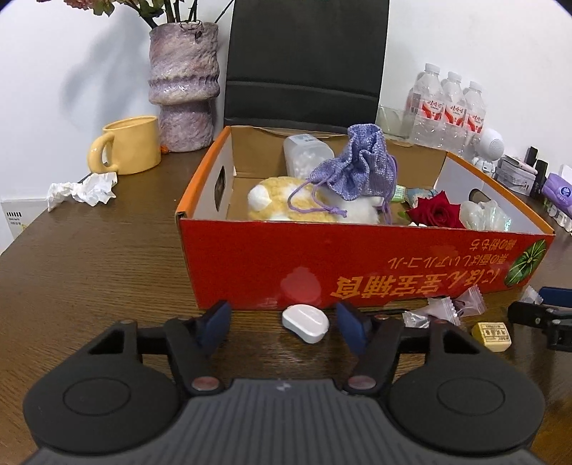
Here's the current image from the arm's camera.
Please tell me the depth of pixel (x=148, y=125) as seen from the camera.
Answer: Roughly 335mm from the viewpoint.
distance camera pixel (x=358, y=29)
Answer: That's 315mm.
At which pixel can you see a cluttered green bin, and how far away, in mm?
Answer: No cluttered green bin in view, so I can't say.
